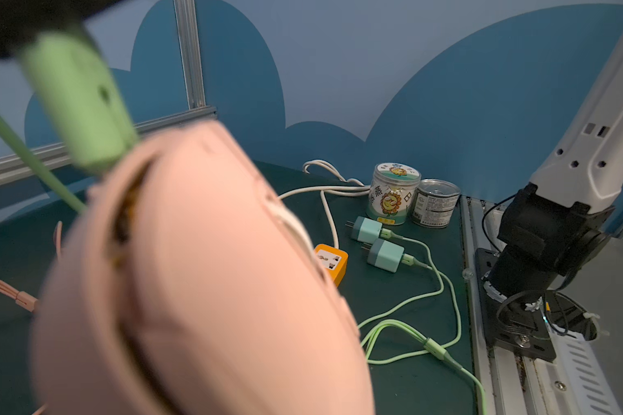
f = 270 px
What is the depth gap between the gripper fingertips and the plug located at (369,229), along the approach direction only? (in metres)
It's 0.350m.

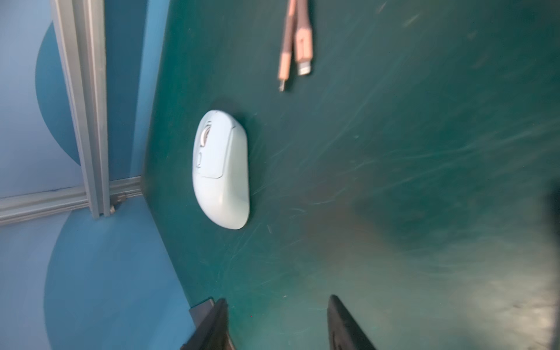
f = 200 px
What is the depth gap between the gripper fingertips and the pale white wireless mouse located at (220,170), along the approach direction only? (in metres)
It's 0.099m.

